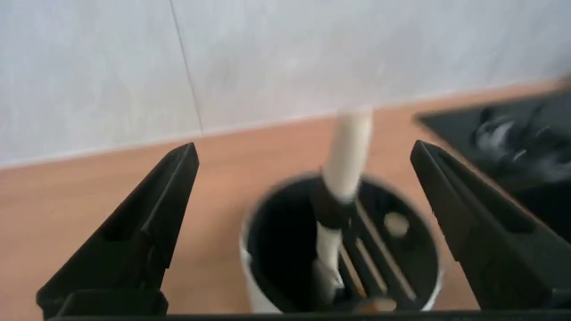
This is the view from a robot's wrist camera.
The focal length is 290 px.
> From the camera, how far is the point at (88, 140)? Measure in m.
About 0.651 meters
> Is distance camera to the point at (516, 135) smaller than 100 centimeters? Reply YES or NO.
YES
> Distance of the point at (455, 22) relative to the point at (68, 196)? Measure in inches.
About 35.7 inches
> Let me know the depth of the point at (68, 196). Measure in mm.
About 504 millimeters
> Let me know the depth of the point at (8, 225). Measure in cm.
About 45.4 centimeters
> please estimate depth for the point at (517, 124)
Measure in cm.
About 70.7 centimeters
